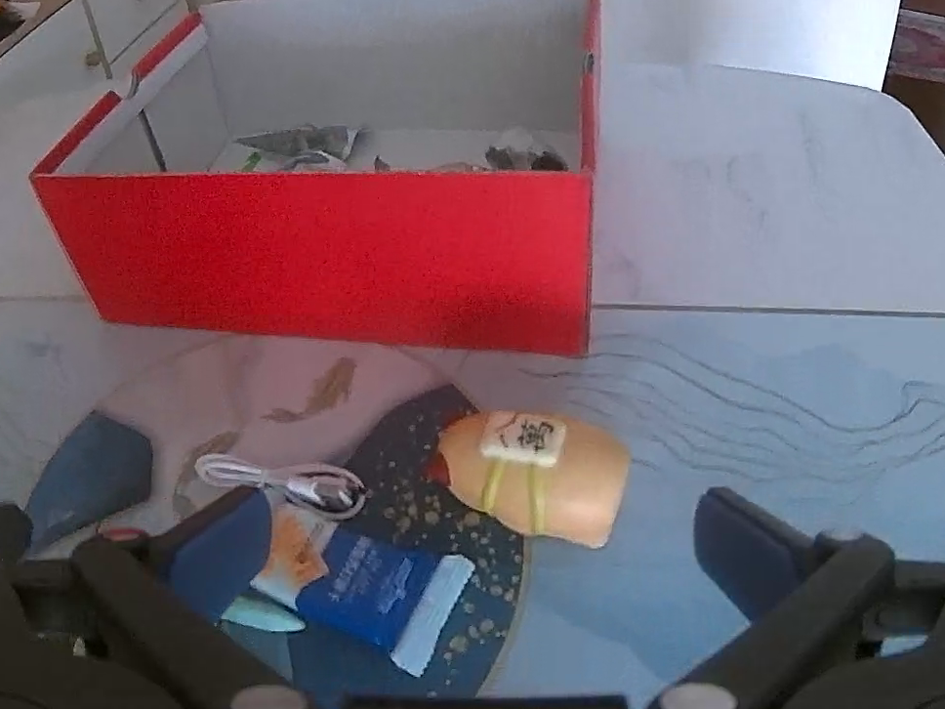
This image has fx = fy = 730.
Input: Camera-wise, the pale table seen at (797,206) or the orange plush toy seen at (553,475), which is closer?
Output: The orange plush toy
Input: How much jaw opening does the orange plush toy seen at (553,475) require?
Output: 1.8 inches
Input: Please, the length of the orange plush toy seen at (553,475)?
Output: 2.9 inches
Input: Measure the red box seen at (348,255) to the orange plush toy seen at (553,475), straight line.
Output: 5.2 inches
